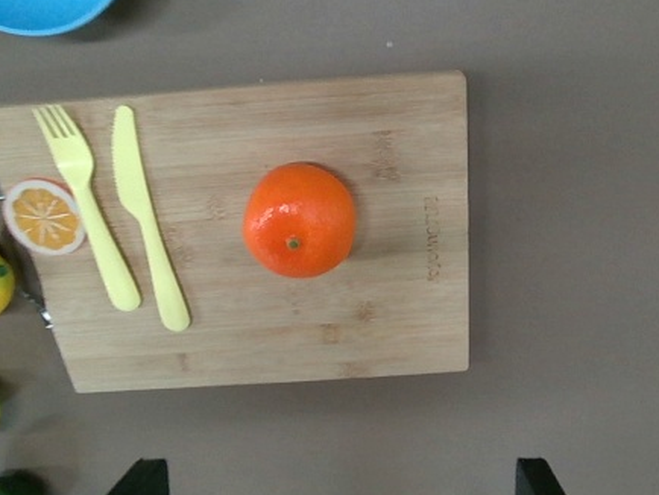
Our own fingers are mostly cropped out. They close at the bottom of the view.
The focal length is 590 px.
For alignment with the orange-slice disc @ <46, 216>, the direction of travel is left.
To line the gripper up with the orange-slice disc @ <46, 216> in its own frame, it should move 22.9 centimeters left and 6.3 centimeters up.
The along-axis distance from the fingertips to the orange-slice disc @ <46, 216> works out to 25.9 centimeters.
